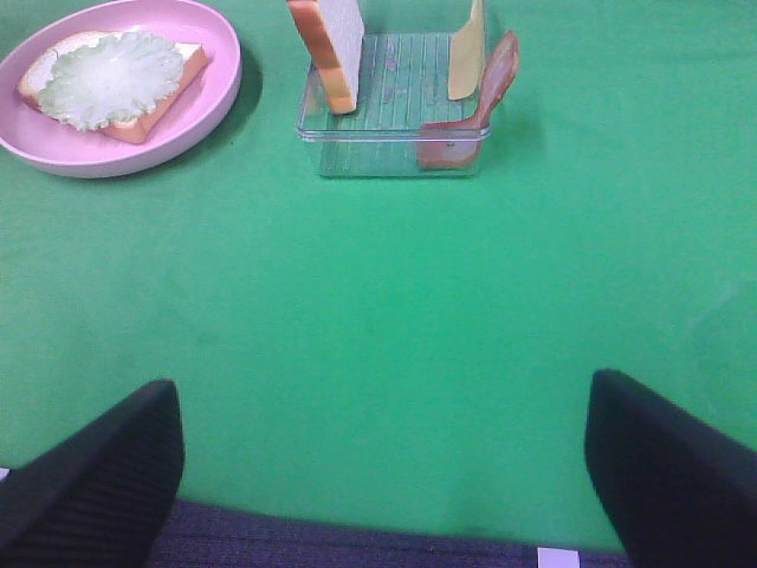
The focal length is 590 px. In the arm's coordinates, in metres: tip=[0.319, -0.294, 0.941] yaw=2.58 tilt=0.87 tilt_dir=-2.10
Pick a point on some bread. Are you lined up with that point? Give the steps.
Bread: pixel (329, 24)
Going straight down, the gripper lands at: (385, 521)
Gap right in the picture ≈ -0.034 m
Gap up in the picture ≈ 0.319 m
Picture right, in the arm's axes = (cos(yaw), sin(yaw)) = (cos(2.58), sin(2.58)) = (-0.846, 0.533)
Picture up, in the arm's axes = (-sin(yaw), cos(yaw)) = (-0.533, -0.846)
Move = gap right × picture right + gap up × picture up = -0.034 × (-0.846, 0.533) + 0.319 × (-0.533, -0.846) = (-0.141, -0.288) m
New position = tip + move = (0.319, -0.294) + (-0.141, -0.288) = (0.178, -0.582) m
Length of the move = √((-0.141)² + (-0.288)²) = 0.321 m
Lined up (within 0.02 m)? 0.321 ≥ 0.02, so no
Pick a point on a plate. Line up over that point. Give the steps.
Plate: pixel (62, 150)
Going straight down, the gripper lands at: (385, 521)
Gap right in the picture ≈ -0.247 m
Gap up in the picture ≈ 0.272 m
Picture right, in the arm's axes = (cos(yaw), sin(yaw)) = (cos(2.58), sin(2.58)) = (-0.846, 0.533)
Picture up, in the arm's axes = (-sin(yaw), cos(yaw)) = (-0.533, -0.846)
Move = gap right × picture right + gap up × picture up = -0.247 × (-0.846, 0.533) + 0.272 × (-0.533, -0.846) = (0.064, -0.362) m
New position = tip + move = (0.319, -0.294) + (0.064, -0.362) = (0.383, -0.656) m
Length of the move = √(0.064² + (-0.362)²) = 0.368 m
Lined up to begin with (within 0.02 m)? 0.368 ≥ 0.02, so no
